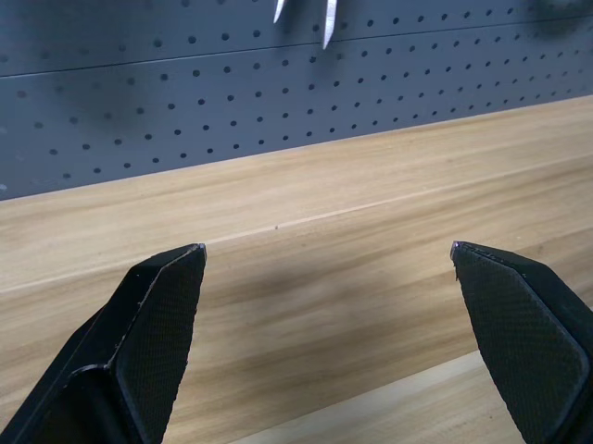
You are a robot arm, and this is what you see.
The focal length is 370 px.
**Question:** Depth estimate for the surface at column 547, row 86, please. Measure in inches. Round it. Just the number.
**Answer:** 17

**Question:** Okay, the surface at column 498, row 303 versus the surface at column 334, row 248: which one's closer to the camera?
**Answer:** surface at column 498, row 303

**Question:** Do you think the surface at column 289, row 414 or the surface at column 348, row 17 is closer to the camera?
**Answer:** surface at column 289, row 414

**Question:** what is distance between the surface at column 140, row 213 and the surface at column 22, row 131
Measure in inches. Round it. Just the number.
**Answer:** 4

